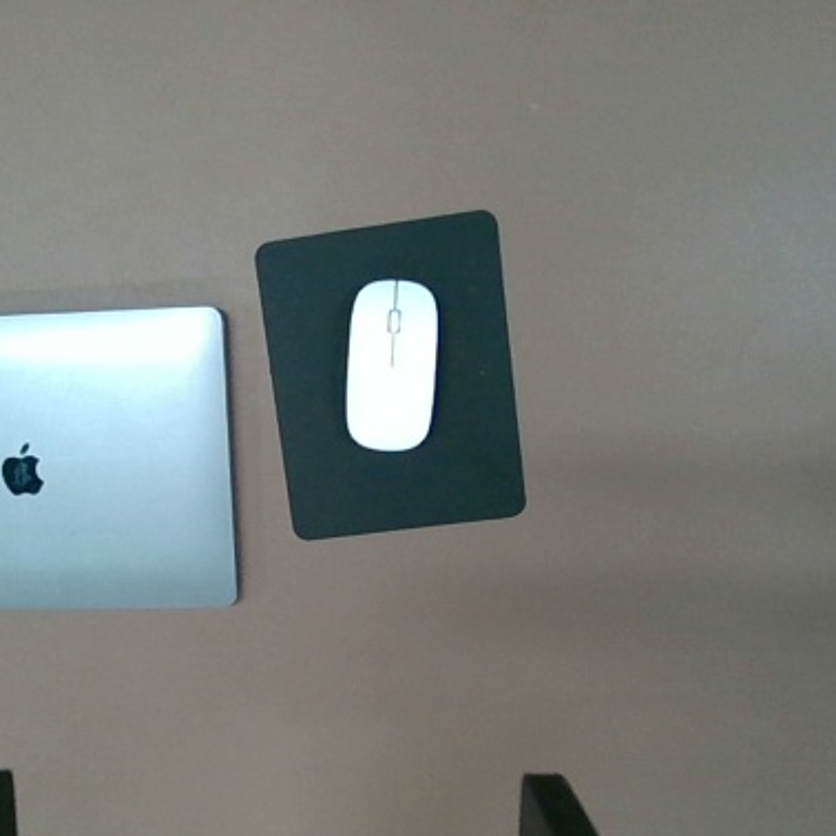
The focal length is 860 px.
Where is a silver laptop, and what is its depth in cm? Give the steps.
Pixel: (21, 461)
Endpoints: (14, 317), (28, 606)
Size in pixels = sqrt((28 - 14)^2 + (606 - 317)^2) = 289 px
Actual size ≈ 20.8 cm
Depth = focal length * actual size / size in pixels = 860 * 20.8 / 289 = 61.9 cm
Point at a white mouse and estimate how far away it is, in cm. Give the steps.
Pixel: (394, 312)
Endpoints: (387, 450), (397, 278)
Size in pixels = sqrt((397 - 387)^2 + (450 - 278)^2) = 172 px
Actual size ≈ 11.4 cm
Depth = focal length * actual size / size in pixels = 860 * 11.4 / 172 = 57.0 cm
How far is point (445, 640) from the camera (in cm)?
61.8
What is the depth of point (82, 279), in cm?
59.3
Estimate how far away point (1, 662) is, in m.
0.645
